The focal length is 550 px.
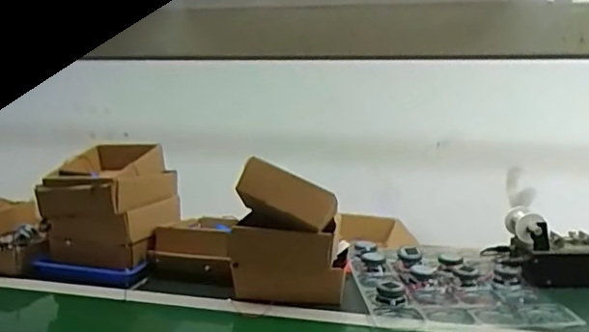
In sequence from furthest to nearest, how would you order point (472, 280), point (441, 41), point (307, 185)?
point (472, 280), point (307, 185), point (441, 41)

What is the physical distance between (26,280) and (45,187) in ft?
0.621

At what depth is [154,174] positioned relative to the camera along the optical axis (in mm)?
1179

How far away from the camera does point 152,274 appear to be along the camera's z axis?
114.4 centimetres

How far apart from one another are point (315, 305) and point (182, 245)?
0.304 meters

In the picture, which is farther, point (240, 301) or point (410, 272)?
point (410, 272)

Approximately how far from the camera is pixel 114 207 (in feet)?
3.628

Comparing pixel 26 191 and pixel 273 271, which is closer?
pixel 273 271

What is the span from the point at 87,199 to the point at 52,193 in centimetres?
8.0

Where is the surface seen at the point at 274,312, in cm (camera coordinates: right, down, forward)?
(-3.6, 26.3, 98.7)

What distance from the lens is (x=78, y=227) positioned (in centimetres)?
113.5

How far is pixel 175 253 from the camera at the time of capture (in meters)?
1.124

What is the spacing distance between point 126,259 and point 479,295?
69.5 centimetres

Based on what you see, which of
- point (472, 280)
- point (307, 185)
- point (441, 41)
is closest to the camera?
point (441, 41)

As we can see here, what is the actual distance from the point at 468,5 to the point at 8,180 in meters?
1.034

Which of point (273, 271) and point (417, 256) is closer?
point (273, 271)

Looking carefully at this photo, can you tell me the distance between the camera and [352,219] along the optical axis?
244.7cm

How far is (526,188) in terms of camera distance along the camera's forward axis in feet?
7.727

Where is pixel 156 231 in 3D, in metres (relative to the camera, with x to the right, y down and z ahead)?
(-0.290, 0.137, 1.158)

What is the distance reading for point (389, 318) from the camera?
3.144 feet

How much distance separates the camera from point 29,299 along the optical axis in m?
1.122

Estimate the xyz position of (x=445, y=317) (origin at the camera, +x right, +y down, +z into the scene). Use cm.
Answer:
(26.6, 26.6, 96.7)

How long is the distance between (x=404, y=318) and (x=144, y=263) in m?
0.543
